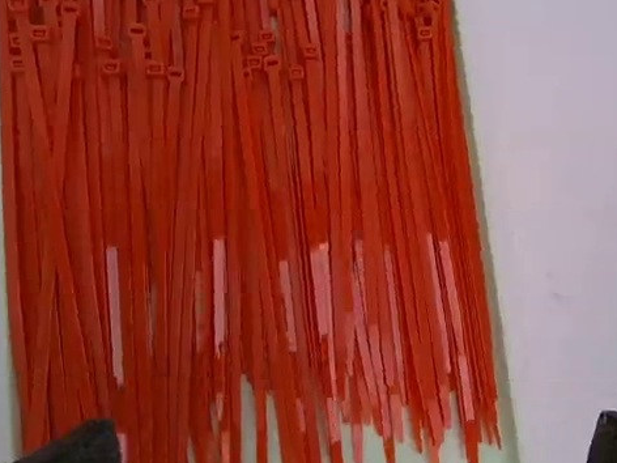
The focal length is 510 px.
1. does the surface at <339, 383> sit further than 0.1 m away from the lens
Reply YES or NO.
YES
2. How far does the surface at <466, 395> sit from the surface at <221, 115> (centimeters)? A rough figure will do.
21 cm
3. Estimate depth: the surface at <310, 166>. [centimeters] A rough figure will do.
30 cm
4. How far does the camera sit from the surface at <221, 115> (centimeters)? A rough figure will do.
29 cm
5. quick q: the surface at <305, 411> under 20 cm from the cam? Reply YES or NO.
NO
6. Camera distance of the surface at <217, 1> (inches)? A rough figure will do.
12 in
